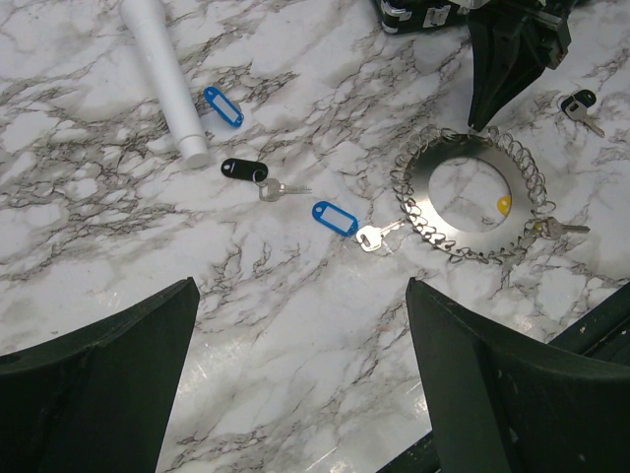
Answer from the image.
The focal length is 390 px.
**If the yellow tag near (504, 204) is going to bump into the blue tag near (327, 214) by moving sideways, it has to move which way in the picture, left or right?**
left

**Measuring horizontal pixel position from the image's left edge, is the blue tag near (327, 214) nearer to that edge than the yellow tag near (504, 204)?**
yes

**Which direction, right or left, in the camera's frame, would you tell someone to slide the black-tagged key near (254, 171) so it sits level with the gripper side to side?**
right

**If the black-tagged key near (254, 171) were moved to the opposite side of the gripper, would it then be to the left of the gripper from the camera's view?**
no

